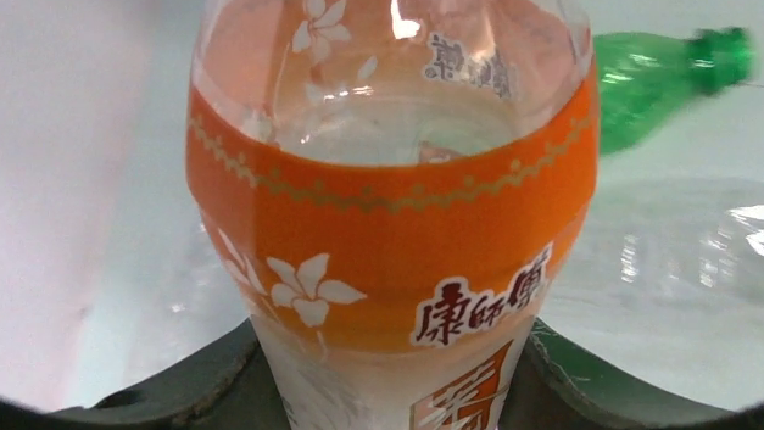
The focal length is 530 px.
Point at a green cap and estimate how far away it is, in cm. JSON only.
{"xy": [719, 46], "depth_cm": 23.8}
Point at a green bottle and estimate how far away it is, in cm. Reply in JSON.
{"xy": [658, 70], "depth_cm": 24.3}
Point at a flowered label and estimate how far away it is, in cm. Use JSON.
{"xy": [461, 311], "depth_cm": 6.9}
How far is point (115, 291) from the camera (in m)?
0.56
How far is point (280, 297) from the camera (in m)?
0.07
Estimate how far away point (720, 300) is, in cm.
24.6
